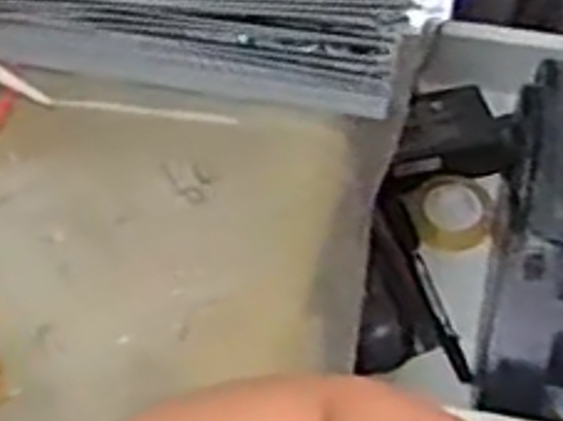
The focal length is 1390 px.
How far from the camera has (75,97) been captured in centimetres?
64.0

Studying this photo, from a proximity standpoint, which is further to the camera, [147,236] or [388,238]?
[388,238]

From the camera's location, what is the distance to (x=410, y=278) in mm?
804

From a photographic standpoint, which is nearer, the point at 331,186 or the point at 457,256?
the point at 331,186

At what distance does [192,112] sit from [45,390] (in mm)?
155

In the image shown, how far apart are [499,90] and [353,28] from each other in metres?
0.314

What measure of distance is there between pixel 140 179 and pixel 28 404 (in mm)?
123

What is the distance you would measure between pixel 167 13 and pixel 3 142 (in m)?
0.093

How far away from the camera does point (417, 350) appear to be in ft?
2.615

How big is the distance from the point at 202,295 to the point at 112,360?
52 mm

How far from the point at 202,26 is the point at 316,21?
0.051 m

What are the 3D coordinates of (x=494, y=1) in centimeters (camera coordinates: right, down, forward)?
(19.5, -19.3, 128.4)

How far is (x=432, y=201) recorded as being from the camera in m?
0.840

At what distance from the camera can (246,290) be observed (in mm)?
571

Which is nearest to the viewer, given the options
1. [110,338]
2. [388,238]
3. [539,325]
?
[110,338]

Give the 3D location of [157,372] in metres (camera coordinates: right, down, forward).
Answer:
(-0.047, 0.062, 0.526)

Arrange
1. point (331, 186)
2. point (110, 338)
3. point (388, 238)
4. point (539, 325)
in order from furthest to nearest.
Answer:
point (388, 238) → point (539, 325) → point (331, 186) → point (110, 338)

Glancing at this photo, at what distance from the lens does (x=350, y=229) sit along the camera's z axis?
0.605 m

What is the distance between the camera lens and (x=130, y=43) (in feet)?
2.035

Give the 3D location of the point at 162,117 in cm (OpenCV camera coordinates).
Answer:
(-5.3, -4.2, 61.9)

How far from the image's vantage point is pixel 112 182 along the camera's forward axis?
1.974ft

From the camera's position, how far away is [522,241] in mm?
723

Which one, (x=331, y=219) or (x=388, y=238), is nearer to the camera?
(x=331, y=219)
